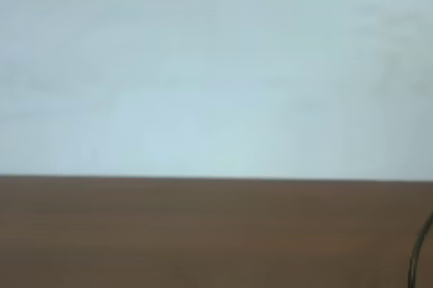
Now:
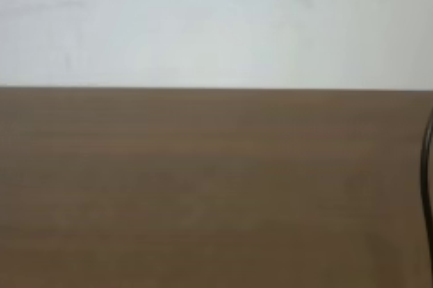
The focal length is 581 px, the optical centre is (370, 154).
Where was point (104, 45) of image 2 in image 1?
[128, 141]
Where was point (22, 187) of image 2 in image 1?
[62, 283]
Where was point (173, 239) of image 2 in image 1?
out of view
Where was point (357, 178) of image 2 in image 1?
[355, 274]
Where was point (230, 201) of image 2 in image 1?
out of view
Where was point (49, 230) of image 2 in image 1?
out of view
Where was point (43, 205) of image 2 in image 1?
out of view
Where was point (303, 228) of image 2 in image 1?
out of view
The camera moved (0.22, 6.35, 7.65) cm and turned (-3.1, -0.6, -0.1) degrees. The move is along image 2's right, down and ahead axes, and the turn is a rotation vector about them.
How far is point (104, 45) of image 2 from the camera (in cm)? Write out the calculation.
Match in image 1: (128, 141)
Lens distortion: small
Corrected for the turn = (128, 141) rotated by (3.1, 0.6, 0.1) degrees = (135, 109)
Parallax in y = 109 - 45 = 64 px
Pixels from centre = 109 - 154 = -45 px
Depth = (focal length × move down - pixels from centre × move ahead) / parallax = (581 × 6.35 - (-45) × 7.65) / 64 = (3689.35 - (-344.25)) / 64 = 4033.6 / 64 = 63.0 cm
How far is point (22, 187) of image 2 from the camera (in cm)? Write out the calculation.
Match in image 1: (62, 283)
Lens distortion: small
Corrected for the turn = (62, 283) rotated by (3.1, 0.6, 0.1) degrees = (73, 249)
Parallax in y = 249 - 187 = 62 px
Pixels from centre = 249 - 154 = 95 px
Depth = (focal length × move down - pixels from centre × move ahead) / parallax = (581 × 6.35 - 95 × 7.65) / 62 = (3689.35 - 726.75) / 62 = 2962.6 / 62 = 47.8 cm
